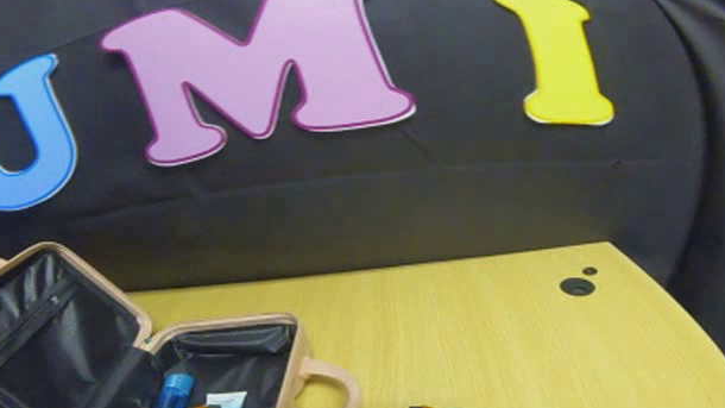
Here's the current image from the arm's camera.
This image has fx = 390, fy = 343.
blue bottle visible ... yes
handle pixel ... (335, 396)
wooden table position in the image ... (495, 372)
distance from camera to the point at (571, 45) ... 18 in
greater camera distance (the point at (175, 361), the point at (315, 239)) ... the point at (315, 239)
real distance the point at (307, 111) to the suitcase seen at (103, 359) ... 18 in
